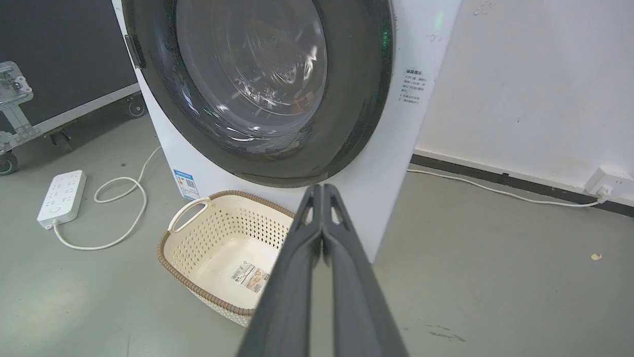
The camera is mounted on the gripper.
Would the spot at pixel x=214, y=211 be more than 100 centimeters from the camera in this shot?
no
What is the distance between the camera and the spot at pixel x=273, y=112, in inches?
About 19.9 inches.
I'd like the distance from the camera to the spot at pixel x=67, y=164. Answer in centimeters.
The camera is 94.8 centimeters from the spot at pixel x=67, y=164.
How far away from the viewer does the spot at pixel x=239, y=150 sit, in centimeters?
Approximately 51.1 centimeters.
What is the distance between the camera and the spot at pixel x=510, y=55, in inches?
Approximately 28.3 inches.
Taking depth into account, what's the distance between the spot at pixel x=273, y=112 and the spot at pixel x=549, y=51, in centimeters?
That's roughly 79.9 centimeters.
